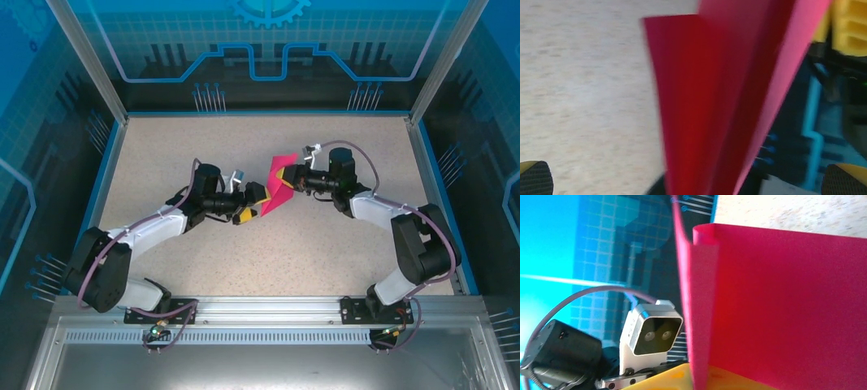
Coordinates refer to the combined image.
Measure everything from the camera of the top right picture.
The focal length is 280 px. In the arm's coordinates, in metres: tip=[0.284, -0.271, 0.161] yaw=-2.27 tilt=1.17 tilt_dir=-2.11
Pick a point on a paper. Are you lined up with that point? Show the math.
Paper: at (739, 80)
Where the gripper would land, going straight down: (685, 175)
Offset right in the image ≈ 0.004 m
Offset up in the image ≈ 0.034 m
Image right, in the arm's axes = (cos(yaw), sin(yaw)) = (cos(-2.27), sin(-2.27)) = (-0.644, -0.765)
Image up, in the arm's axes = (-sin(yaw), cos(yaw)) = (0.765, -0.644)
Move = offset right × image right + offset up × image up = 0.004 × (-0.644, -0.765) + 0.034 × (0.765, -0.644) = (0.023, -0.025) m
Goal = tip + move = (0.284, -0.271) + (0.023, -0.025) = (0.307, -0.296) m
Distance to move = √(0.023² + (-0.025)²) = 0.034 m
Lined up (within 0.02 m)? 0.034 ≥ 0.02, so no
